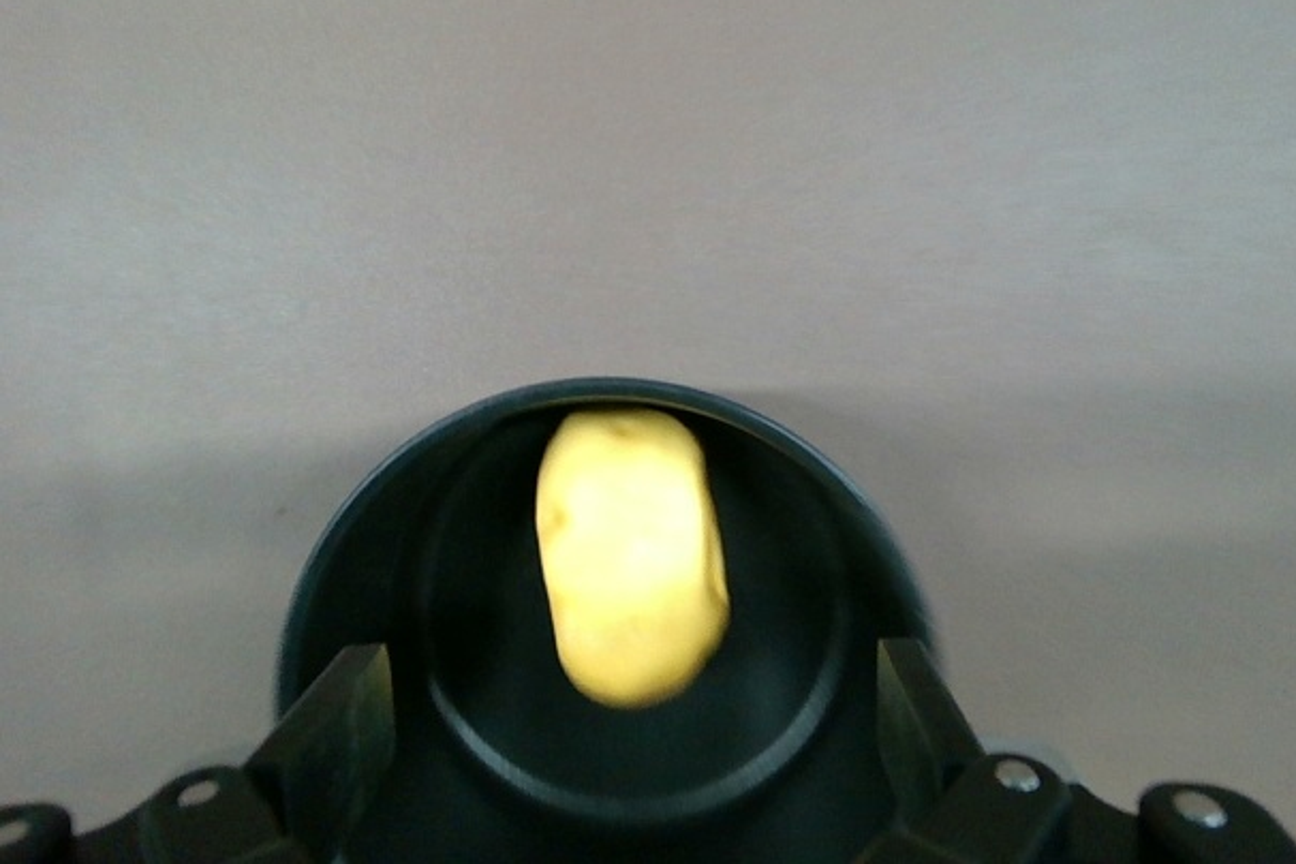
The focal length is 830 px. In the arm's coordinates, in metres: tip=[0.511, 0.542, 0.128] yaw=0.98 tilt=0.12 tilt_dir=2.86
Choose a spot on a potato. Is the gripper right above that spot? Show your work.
Potato: at (629, 544)
Going straight down, the gripper lands at: (659, 561)
Offset right in the picture ≈ -0.008 m
Offset up in the picture ≈ 0.005 m
Picture right, in the arm's axes = (cos(yaw), sin(yaw)) = (cos(0.98), sin(0.98)) = (0.557, 0.830)
Picture up, in the arm's axes = (-sin(yaw), cos(yaw)) = (-0.830, 0.557)
Move = offset right × picture right + offset up × picture up = -0.008 × (0.557, 0.830) + 0.005 × (-0.830, 0.557) = (-0.009, -0.004) m
Goal = tip + move = (0.511, 0.542) + (-0.009, -0.004) = (0.502, 0.538) m
Length of the move = √((-0.009)² + (-0.004)²) = 0.010 m
Lined up (within 0.02 m)? 0.010 < 0.02, so yes
